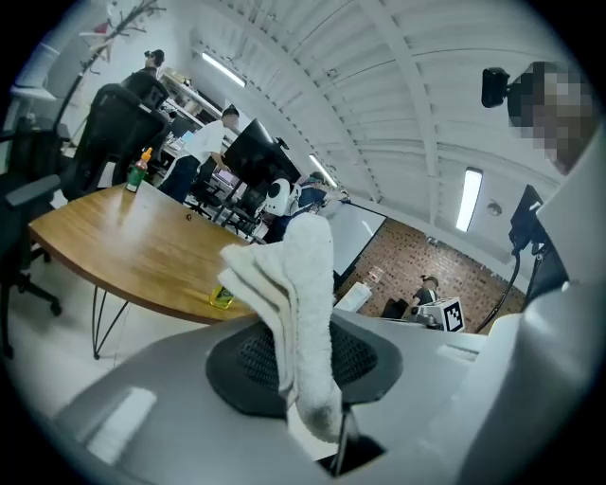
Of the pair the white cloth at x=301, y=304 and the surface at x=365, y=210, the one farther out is the surface at x=365, y=210.
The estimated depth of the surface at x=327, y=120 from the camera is 232 cm.
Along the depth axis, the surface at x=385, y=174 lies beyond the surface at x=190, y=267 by 228 cm.
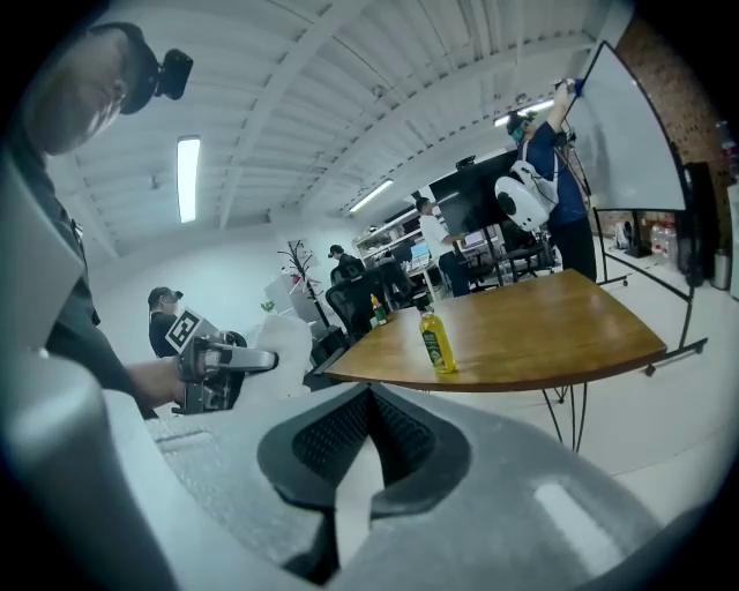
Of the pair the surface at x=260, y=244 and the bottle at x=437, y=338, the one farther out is the surface at x=260, y=244.
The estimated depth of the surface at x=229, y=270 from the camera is 231 cm.
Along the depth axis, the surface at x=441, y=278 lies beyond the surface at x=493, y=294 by 280 cm.
